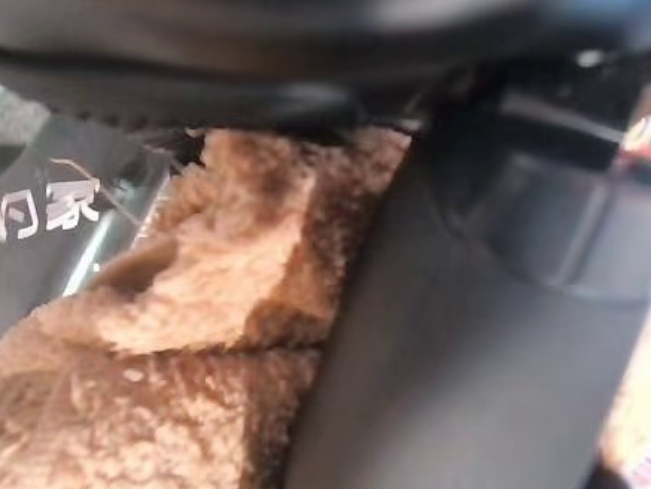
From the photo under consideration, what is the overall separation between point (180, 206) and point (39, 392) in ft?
0.134

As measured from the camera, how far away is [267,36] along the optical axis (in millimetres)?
53

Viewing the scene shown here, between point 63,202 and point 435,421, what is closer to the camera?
point 435,421

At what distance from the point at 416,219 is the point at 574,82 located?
25 millimetres

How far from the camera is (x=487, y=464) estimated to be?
59mm

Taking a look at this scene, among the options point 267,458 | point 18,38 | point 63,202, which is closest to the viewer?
point 18,38

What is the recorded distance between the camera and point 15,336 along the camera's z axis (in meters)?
0.081

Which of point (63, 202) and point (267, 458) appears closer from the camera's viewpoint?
point (267, 458)

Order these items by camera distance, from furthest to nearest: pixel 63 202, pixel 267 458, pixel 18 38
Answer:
pixel 63 202 > pixel 267 458 > pixel 18 38

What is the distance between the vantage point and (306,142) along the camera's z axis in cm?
7.1

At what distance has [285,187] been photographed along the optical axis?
71mm

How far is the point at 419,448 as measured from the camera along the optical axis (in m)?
0.061

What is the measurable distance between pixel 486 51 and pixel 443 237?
0.075 ft

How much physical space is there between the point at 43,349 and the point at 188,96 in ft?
0.174

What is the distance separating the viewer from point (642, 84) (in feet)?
0.200

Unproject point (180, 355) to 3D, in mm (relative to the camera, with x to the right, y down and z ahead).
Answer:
(-25, 19, 74)

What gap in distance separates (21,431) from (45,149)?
0.183 m

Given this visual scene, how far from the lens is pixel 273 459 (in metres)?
0.076

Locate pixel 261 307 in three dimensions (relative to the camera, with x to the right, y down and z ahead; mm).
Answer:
(-11, 11, 75)

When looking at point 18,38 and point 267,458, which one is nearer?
point 18,38

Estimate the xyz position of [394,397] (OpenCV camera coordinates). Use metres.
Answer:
(0.010, 0.021, 0.062)

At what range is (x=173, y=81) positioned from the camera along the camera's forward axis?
5.9cm
